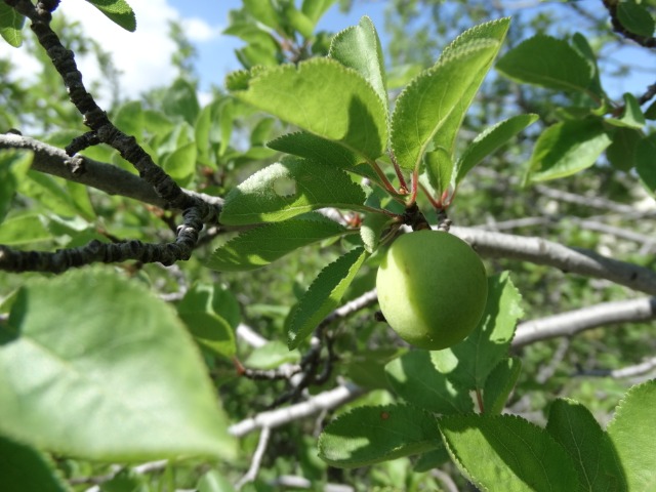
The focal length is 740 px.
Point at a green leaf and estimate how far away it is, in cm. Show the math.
Position in the image: (319, 101)
Endpoints: (231, 75), (386, 126)
Apparent size = sqrt((386 - 231)**2 + (126 - 75)**2) = 163 px
True size ~ 3.5 cm
Depth = focal length * true size / apparent size = 740 * 3.5 / 163 = 15.9 cm
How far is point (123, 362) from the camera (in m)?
0.111
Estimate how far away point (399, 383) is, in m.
0.227
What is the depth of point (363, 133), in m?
0.171
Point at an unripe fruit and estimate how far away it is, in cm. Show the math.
Position in the image: (432, 289)
Endpoints: (418, 231), (445, 347)
Apparent size = sqrt((445 - 418)**2 + (347 - 231)**2) = 119 px
True size ~ 2.9 cm
Depth = focal length * true size / apparent size = 740 * 2.9 / 119 = 18.0 cm
